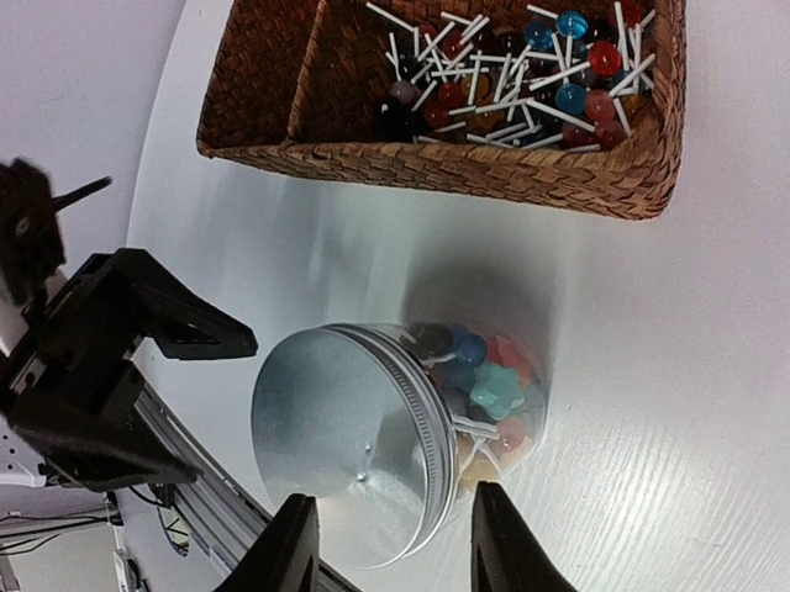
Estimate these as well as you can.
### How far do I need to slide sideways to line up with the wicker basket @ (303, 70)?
left by 1.4 in

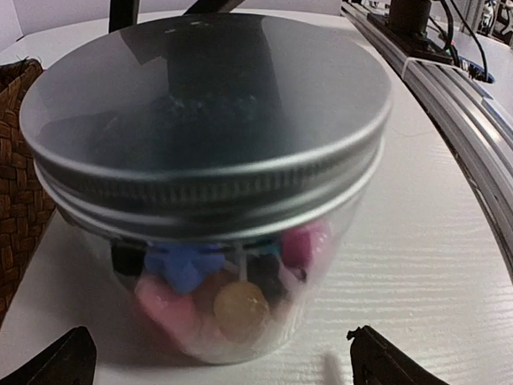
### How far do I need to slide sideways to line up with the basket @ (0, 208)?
left by 4.1 in

